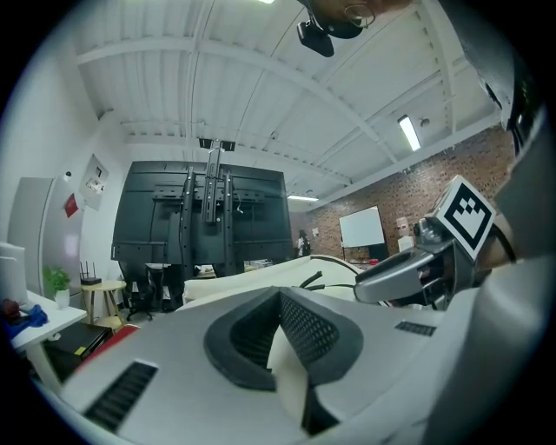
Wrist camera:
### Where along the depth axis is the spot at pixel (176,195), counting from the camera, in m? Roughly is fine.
About 0.62 m.

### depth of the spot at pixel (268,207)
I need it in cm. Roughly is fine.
About 94 cm.

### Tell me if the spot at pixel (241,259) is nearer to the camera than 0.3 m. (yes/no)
No.

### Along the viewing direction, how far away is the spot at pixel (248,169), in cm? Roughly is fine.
About 98 cm.

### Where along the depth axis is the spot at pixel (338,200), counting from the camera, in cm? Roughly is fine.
About 448 cm.

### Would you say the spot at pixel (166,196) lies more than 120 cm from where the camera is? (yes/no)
No.

